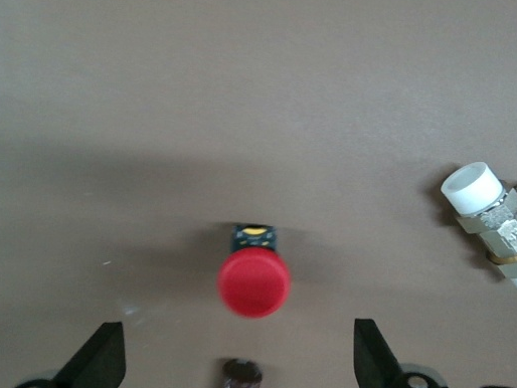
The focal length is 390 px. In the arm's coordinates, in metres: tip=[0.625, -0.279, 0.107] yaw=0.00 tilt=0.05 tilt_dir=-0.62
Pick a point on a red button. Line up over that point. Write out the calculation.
Red button: at (254, 280)
Where the gripper would land: (242, 291)
Offset right in the picture ≈ 0.007 m
Offset up in the picture ≈ 0.005 m
Picture right, in the arm's axes = (cos(yaw), sin(yaw)) = (cos(0.00), sin(0.00)) = (1.000, 0.000)
Picture up, in the arm's axes = (-sin(yaw), cos(yaw)) = (0.000, 1.000)
Move = offset right * picture right + offset up * picture up = 0.007 * (1.000, 0.000) + 0.005 * (0.000, 1.000) = (0.007, 0.005) m
Target = tip + move = (0.625, -0.279) + (0.007, 0.005) = (0.632, -0.274) m
Distance to move = sqrt(0.007^2 + 0.005^2) = 0.009 m
Already lined up (within 0.02 m)? 0.009 < 0.02, so yes
